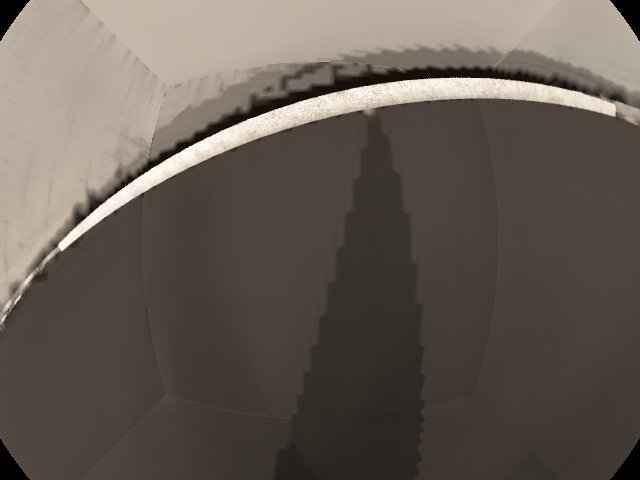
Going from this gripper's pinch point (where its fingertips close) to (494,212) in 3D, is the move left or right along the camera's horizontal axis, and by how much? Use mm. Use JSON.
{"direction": "right", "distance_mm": 27}

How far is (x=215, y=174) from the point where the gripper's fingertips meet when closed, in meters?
0.117

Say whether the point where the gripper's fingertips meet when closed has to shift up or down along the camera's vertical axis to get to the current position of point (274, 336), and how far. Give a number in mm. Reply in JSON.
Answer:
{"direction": "down", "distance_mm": 20}

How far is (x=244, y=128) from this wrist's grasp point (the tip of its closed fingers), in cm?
43.8

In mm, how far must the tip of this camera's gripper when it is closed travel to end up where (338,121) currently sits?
202

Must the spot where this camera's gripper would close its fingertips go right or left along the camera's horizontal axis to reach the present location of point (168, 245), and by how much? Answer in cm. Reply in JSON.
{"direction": "left", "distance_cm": 6.3}

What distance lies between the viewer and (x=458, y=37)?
10.5cm

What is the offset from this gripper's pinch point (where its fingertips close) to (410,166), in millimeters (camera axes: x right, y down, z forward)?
(21, -17, -74)

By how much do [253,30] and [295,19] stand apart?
0.019 metres

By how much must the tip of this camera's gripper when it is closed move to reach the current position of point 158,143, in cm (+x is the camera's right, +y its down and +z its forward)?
(-26.1, -14.4, 13.0)

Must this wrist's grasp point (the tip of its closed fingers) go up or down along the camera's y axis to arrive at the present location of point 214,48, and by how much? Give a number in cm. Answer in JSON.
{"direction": "up", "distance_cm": 8.0}

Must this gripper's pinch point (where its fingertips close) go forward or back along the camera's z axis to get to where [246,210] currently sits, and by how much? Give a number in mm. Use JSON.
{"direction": "back", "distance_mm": 68}

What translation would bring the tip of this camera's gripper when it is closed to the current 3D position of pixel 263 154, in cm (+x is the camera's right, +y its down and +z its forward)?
(-5.6, -6.6, 4.1)

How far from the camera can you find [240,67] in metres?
0.114

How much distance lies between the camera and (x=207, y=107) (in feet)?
0.666

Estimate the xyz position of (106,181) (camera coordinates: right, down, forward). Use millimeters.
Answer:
(-403, -111, 283)

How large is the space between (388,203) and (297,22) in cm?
9.7

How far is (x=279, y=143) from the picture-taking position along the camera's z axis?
0.723 ft

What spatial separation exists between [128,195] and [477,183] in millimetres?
867

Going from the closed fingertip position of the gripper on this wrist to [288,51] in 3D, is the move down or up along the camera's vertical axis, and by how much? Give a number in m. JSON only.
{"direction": "up", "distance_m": 0.117}
